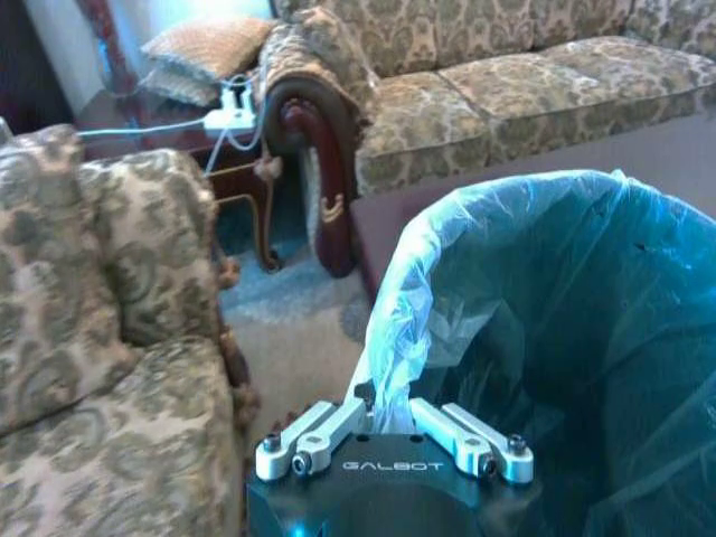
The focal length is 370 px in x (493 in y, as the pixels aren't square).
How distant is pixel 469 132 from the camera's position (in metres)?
1.365

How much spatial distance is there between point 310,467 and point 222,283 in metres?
1.017

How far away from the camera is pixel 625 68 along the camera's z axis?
1.545 metres

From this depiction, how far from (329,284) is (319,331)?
0.190 metres

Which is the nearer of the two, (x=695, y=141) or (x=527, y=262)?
(x=527, y=262)

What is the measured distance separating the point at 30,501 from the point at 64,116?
1.741 meters

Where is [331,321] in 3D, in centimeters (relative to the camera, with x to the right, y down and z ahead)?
(-12.4, 14.7, 139.5)

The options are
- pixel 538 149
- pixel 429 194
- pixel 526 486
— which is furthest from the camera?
pixel 538 149

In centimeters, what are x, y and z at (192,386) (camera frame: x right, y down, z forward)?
(-33.5, 17.1, 70.5)

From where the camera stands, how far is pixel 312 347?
1331 millimetres

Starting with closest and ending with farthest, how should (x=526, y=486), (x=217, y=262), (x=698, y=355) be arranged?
(x=526, y=486) < (x=698, y=355) < (x=217, y=262)

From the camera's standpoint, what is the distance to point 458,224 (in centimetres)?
19.7

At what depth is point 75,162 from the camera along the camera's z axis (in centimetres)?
71.7

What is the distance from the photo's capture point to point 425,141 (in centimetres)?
134.1

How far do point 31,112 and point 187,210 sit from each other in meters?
1.449

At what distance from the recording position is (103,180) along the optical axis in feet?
2.549

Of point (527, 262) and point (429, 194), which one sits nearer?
point (527, 262)

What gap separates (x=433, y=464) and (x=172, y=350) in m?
0.771

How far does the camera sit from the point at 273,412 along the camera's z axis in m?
1.190

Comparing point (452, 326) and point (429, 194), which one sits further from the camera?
point (429, 194)

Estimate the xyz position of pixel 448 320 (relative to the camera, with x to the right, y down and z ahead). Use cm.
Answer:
(5.1, 2.3, 21.8)

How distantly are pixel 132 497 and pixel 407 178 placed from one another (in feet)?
3.577

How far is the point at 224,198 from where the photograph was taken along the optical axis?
4.566 feet
